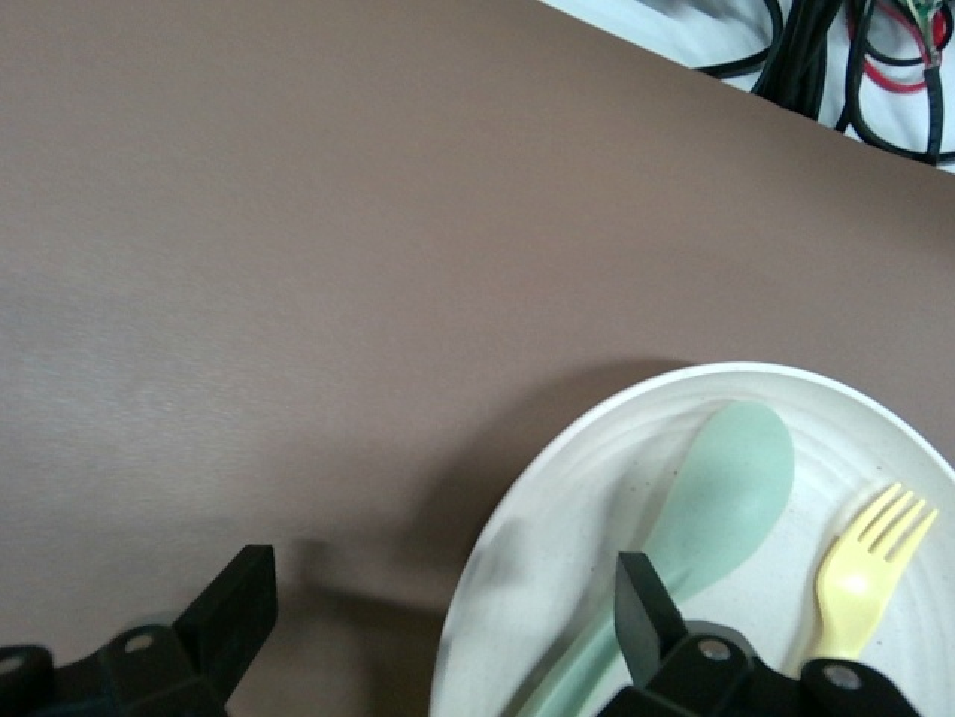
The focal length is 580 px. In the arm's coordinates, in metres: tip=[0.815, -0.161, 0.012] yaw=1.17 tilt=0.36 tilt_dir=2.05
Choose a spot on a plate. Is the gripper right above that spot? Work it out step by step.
Plate: at (585, 504)
Where the gripper would land: (439, 576)
Offset right in the image ≈ 0.047 m
Offset up in the image ≈ 0.020 m
Image right, in the arm's axes = (cos(yaw), sin(yaw)) = (cos(1.17), sin(1.17)) = (0.390, 0.921)
Image up, in the arm's axes = (-sin(yaw), cos(yaw)) = (-0.921, 0.390)
Move = offset right · image right + offset up · image up = 0.047 · (0.390, 0.921) + 0.020 · (-0.921, 0.390) = (0.000, 0.051) m
New position = tip + move = (0.815, -0.161) + (0.000, 0.051) = (0.815, -0.110) m
Distance to move = √(0.000² + 0.051²) = 0.051 m
Lined up (within 0.02 m)? 0.051 ≥ 0.02, so no
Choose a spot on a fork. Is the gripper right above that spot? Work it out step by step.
Fork: at (863, 566)
Where the gripper would land: (439, 576)
Offset right in the image ≈ 0.148 m
Offset up in the image ≈ -0.004 m
Image right, in the arm's axes = (cos(yaw), sin(yaw)) = (cos(1.17), sin(1.17)) = (0.390, 0.921)
Image up, in the arm's axes = (-sin(yaw), cos(yaw)) = (-0.921, 0.390)
Move = offset right · image right + offset up · image up = 0.148 · (0.390, 0.921) + (-0.004) · (-0.921, 0.390) = (0.061, 0.135) m
New position = tip + move = (0.815, -0.161) + (0.061, 0.135) = (0.876, -0.026) m
Distance to move = √(0.061² + 0.135²) = 0.148 m
Lined up (within 0.02 m)? 0.148 ≥ 0.02, so no
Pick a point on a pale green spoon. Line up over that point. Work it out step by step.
Pale green spoon: at (731, 489)
Where the gripper would land: (439, 576)
Offset right in the image ≈ 0.096 m
Offset up in the image ≈ 0.024 m
Image right, in the arm's axes = (cos(yaw), sin(yaw)) = (cos(1.17), sin(1.17)) = (0.390, 0.921)
Image up, in the arm's axes = (-sin(yaw), cos(yaw)) = (-0.921, 0.390)
Move = offset right · image right + offset up · image up = 0.096 · (0.390, 0.921) + 0.024 · (-0.921, 0.390) = (0.015, 0.098) m
New position = tip + move = (0.815, -0.161) + (0.015, 0.098) = (0.830, -0.063) m
Distance to move = √(0.015² + 0.098²) = 0.099 m
Lined up before the move (within 0.02 m)? 0.099 ≥ 0.02, so no
